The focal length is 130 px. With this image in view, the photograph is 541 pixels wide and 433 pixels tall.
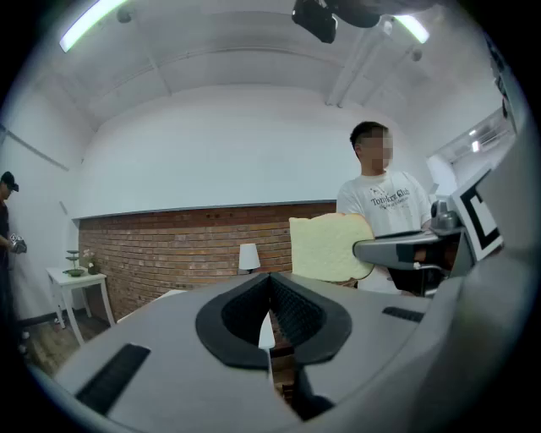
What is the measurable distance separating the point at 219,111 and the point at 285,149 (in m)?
0.79

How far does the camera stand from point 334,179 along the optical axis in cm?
104.3

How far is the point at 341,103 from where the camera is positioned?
126.4 cm

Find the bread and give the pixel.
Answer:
[330, 248]

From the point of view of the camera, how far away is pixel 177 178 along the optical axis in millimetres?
865

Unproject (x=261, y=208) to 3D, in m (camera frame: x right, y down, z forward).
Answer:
(-0.075, -0.053, 1.057)

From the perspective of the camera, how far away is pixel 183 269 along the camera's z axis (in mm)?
882

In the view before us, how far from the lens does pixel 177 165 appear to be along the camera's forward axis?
2.888 feet

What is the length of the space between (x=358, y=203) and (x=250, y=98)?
147.5cm

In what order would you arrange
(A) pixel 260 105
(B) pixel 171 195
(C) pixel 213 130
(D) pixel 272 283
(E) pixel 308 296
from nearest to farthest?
(E) pixel 308 296, (D) pixel 272 283, (B) pixel 171 195, (C) pixel 213 130, (A) pixel 260 105

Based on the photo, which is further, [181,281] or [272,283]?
[181,281]

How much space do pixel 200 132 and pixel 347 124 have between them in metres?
1.63

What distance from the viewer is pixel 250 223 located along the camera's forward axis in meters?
1.02

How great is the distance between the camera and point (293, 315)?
73 millimetres

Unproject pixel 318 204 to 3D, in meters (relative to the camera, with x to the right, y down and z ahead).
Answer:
(0.440, -0.097, 1.133)

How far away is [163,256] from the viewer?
0.87m

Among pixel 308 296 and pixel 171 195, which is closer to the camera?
pixel 308 296

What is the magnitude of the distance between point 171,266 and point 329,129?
2.00 m
